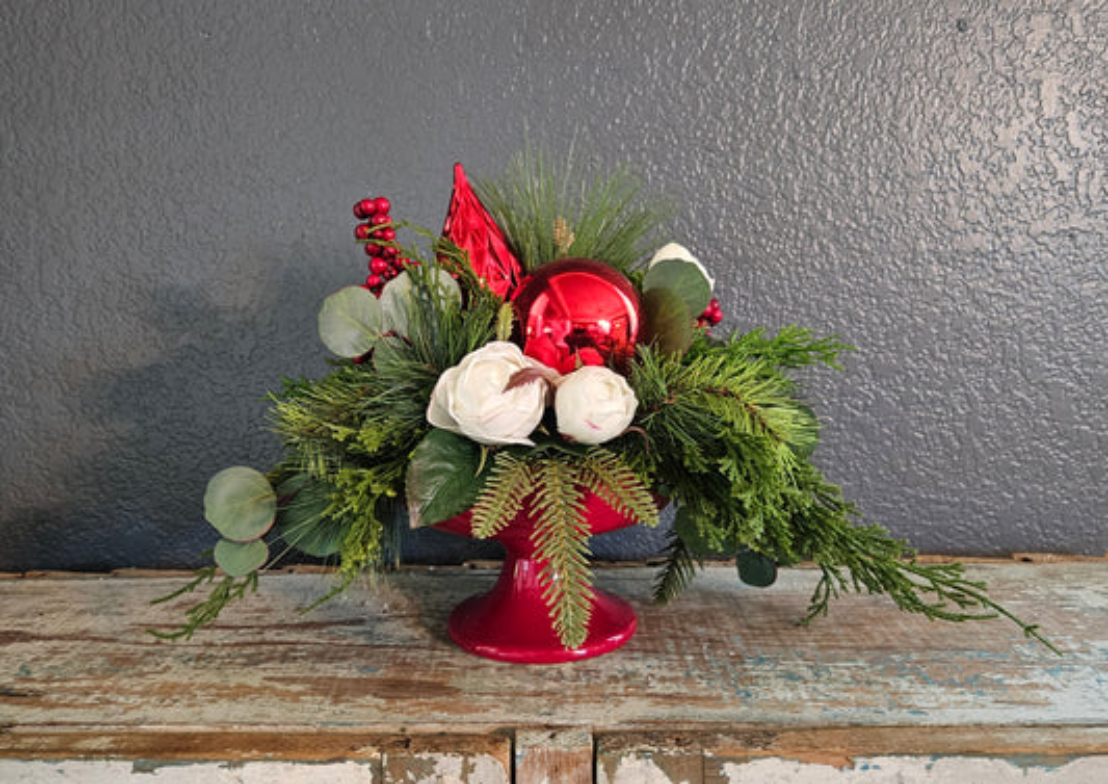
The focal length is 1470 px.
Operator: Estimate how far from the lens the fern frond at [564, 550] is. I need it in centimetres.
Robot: approx. 95.9cm
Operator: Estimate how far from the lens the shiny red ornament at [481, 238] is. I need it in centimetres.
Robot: approx. 106.6cm
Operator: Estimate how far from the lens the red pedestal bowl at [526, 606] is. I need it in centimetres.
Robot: approx. 109.9cm
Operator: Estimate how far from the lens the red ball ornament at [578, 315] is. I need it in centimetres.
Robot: approx. 101.0cm
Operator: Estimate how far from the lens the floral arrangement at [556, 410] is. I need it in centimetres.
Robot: approx. 98.3cm
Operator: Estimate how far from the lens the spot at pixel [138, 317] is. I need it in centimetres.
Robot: approx. 134.1cm
